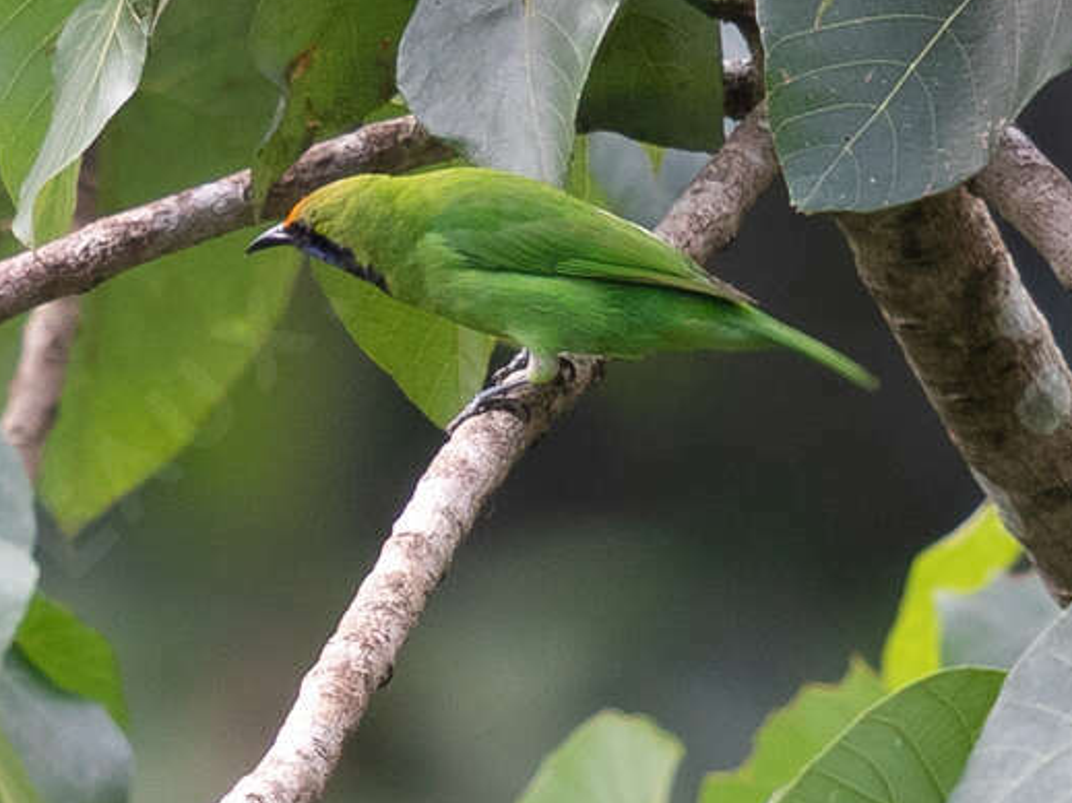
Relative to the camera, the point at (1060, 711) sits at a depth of 27.6 in.
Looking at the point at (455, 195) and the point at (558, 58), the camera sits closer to the point at (558, 58).
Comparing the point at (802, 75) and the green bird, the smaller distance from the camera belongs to the point at (802, 75).
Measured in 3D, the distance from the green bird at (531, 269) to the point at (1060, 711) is 12.2 in.
